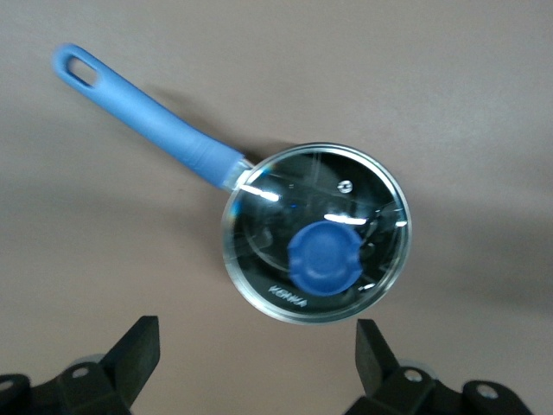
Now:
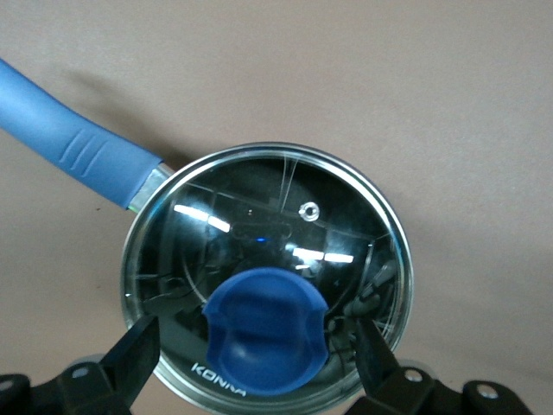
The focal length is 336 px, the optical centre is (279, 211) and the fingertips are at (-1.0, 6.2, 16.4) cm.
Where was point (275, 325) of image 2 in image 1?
[330, 254]
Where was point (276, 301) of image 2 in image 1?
[331, 239]
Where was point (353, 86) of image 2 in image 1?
[365, 94]
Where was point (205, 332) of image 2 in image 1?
[278, 266]
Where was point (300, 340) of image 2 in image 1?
[345, 262]
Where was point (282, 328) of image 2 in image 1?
[336, 255]
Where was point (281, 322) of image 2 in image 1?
[335, 251]
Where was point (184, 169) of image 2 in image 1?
[263, 162]
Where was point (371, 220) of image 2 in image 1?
[382, 191]
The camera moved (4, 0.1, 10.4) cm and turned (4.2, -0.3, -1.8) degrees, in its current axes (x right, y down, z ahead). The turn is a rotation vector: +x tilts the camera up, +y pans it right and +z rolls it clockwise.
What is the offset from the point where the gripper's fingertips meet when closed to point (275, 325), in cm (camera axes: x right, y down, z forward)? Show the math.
In image 1: (330, 254)
Lens distortion: small
Without the rotation = (330, 254) rotated by (-4.2, 0.3, 1.8) degrees = (331, 281)
Parallax in x = 331 - 275 = 56 px
Pixels from centre = 331 - 279 = 52 px
Depth = (focal length * move right - pixels from centre * move ahead) / parallax = (336 * 4 - 52 * 10.4) / 56 = (1344 - 540.8) / 56 = 803.2 / 56 = 14.3 cm
Right of the camera = (x - centre x) * depth / focal length = (275 - 279) * 14.3 / 336 = -0.2 cm
Down from the camera = (y - centre y) * depth / focal length = (325 - 211) * 14.3 / 336 = 4.9 cm
Offset = (right, down, depth) - fingertips = (-0.2, 4.9, 14.3) - (-1.0, 6.2, 16.4) = (0.8, -1.3, -2.1) cm
Between the fingers? maybe
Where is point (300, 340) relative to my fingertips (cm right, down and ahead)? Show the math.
In image 1: (345, 262)
Lens distortion: small
Without the rotation = (345, 262) rotated by (-4.2, 0.3, 1.8) degrees = (346, 290)
Parallax in y = 290 - 340 = -50 px
Pixels from centre = 290 - 211 = 79 px
Depth = (focal length * move down - pixels from centre * move ahead) / parallax = (336 * 0.1 - 79 * 10.4) / (-50) = (33.6 - 821.6) / (-50) = -788 / (-50) = 15.8 cm
Right of the camera = (x - centre x) * depth / focal length = (300 - 279) * 15.8 / 336 = 1.0 cm
Down from the camera = (y - centre y) * depth / focal length = (340 - 211) * 15.8 / 336 = 6.1 cm
Offset = (right, down, depth) - fingertips = (1.0, 6.1, 15.8) - (-1.0, 6.2, 16.4) = (2.0, -0.1, -0.6) cm
Between the fingers? maybe
